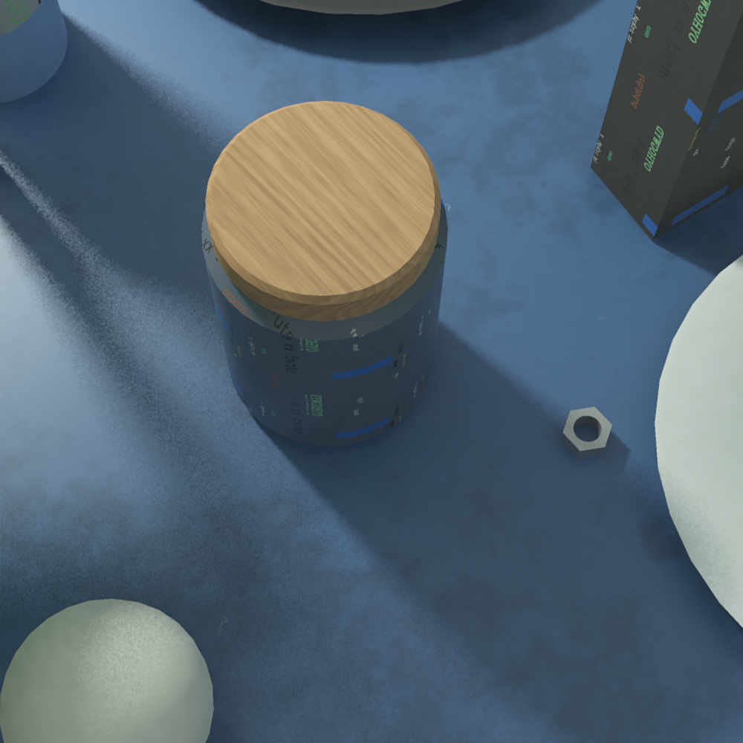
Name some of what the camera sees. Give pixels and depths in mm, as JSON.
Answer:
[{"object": "ball", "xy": [107, 679], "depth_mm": 410}, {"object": "jar", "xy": [326, 270], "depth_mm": 408}]

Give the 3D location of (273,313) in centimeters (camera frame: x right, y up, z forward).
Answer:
(-3.0, 1.8, 42.0)

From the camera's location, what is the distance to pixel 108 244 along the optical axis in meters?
0.545

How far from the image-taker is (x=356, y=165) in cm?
42.3

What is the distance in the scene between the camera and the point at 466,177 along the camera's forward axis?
1.831 ft

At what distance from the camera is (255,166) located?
422 millimetres

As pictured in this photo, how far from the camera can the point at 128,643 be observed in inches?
16.47

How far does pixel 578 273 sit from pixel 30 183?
222 mm

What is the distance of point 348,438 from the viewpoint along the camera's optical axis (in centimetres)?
49.9

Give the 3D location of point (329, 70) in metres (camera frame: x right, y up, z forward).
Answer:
(-0.018, 0.126, 0.579)

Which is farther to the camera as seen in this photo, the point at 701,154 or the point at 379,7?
the point at 379,7

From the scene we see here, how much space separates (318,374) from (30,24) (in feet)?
0.673

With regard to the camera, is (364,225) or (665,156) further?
(665,156)

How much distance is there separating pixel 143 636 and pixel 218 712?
0.063 meters

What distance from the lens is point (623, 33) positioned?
58.7 cm

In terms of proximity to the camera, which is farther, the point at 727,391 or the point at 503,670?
the point at 727,391

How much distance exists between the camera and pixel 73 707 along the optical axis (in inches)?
16.03
